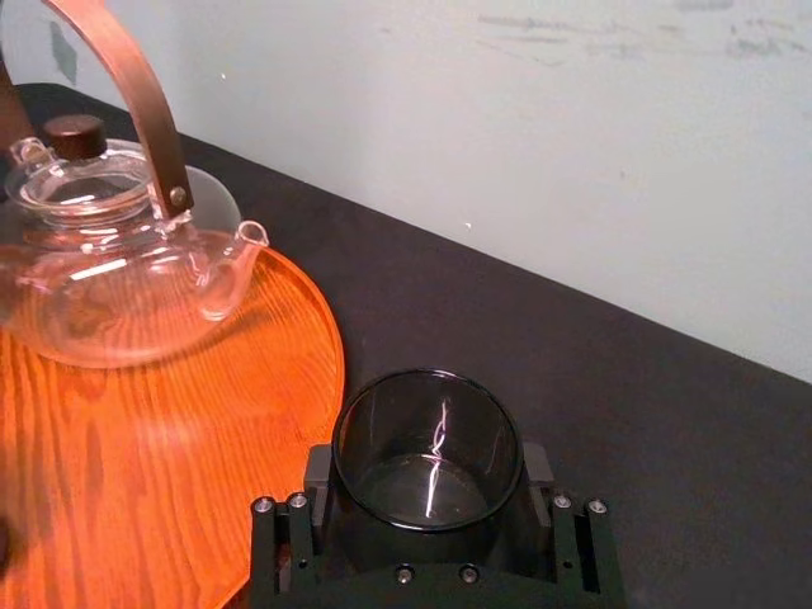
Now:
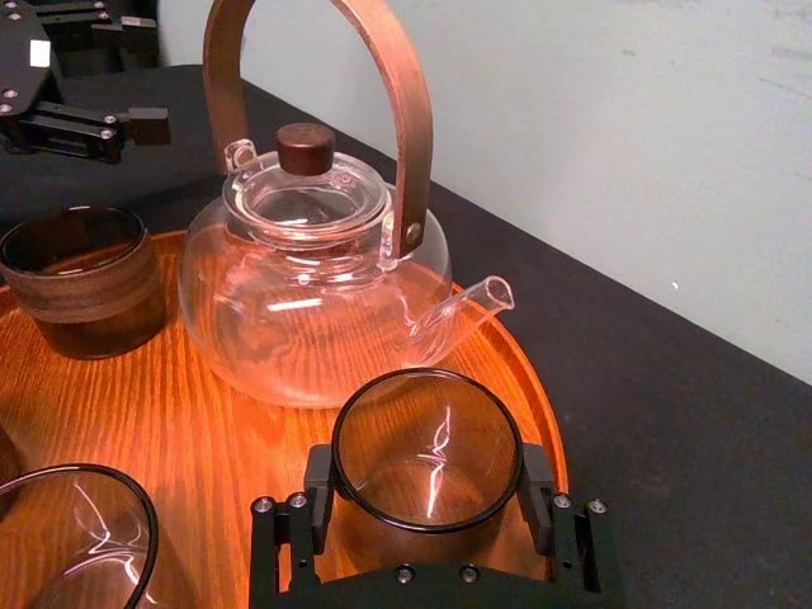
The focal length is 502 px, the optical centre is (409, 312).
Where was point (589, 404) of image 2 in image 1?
[385, 327]
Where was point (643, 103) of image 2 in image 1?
[406, 72]
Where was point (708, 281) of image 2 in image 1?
[487, 215]
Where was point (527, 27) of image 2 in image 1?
[307, 16]
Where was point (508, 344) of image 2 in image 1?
[309, 288]
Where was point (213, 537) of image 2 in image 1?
[33, 481]
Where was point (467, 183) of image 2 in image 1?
[295, 164]
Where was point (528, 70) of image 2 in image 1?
[317, 54]
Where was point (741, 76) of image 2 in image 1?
[465, 41]
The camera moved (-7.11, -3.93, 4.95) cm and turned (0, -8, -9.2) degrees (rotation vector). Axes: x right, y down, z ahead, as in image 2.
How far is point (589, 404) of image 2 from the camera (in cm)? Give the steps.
Match in image 1: (385, 327)
Lens distortion: small
Corrected for the turn = (385, 327) rotated by (0, 8, 9.2) degrees = (453, 329)
Parallax in x = 453 − 589 = -136 px
Pixels from centre = 453 − 409 = 44 px
Depth = (focal length × move right − pixels from centre × move ahead) ÷ parallax = (502 × (-7.11) − 44 × 4.95) ÷ (-136) = (-3569.22 − 217.8) ÷ (-136) = -3787.02 ÷ (-136) = 27.8 cm
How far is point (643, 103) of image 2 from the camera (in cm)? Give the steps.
Match in image 1: (406, 72)
Lens distortion: small
Corrected for the turn = (406, 72) rotated by (0, 8, 9.2) degrees = (515, 77)
Parallax in x = 515 − 643 = -128 px
Pixels from centre = 515 − 409 = 106 px
Depth = (focal length × move right − pixels from centre × move ahead) ÷ parallax = (502 × (-7.11) − 106 × 4.95) ÷ (-128) = (-3569.22 − 524.7) ÷ (-128) = -4093.92 ÷ (-128) = 32.0 cm
